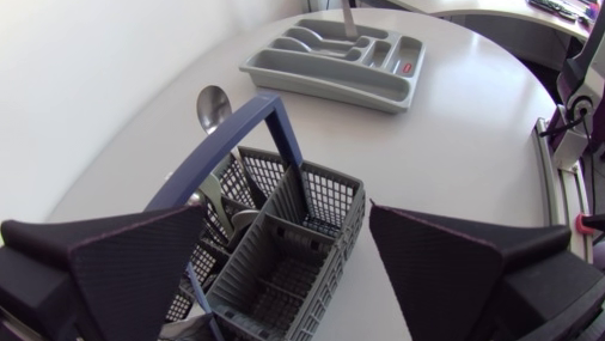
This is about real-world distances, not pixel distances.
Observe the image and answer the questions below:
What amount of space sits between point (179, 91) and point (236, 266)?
0.567 m

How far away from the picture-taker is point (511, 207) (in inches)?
12.17

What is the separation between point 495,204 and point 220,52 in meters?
0.790

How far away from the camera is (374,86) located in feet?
1.657

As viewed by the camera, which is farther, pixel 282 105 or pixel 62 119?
pixel 62 119

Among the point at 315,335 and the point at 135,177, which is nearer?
the point at 315,335

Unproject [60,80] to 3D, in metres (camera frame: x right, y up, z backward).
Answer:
(-0.525, 0.179, -0.388)

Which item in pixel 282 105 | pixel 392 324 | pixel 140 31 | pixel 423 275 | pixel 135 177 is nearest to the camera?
pixel 423 275

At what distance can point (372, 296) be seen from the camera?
11.14 inches

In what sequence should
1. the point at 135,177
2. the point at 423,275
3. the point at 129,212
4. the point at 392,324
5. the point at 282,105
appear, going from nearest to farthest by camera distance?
the point at 423,275 < the point at 282,105 < the point at 392,324 < the point at 129,212 < the point at 135,177

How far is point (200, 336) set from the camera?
193mm

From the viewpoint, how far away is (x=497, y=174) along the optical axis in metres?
0.347

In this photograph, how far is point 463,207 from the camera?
12.93 inches

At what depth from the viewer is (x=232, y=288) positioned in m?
0.224

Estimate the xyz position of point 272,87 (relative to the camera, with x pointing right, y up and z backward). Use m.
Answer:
(-0.065, 0.177, -0.561)

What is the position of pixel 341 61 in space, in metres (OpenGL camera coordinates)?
(0.080, 0.215, -0.506)

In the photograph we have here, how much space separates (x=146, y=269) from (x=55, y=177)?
2.087 feet

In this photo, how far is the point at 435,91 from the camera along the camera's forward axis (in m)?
0.485

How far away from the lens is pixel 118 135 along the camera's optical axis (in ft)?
1.828

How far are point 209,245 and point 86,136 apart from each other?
1.690ft

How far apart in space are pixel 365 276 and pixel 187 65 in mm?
744

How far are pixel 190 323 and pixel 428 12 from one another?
1029mm

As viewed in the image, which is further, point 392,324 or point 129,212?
point 129,212
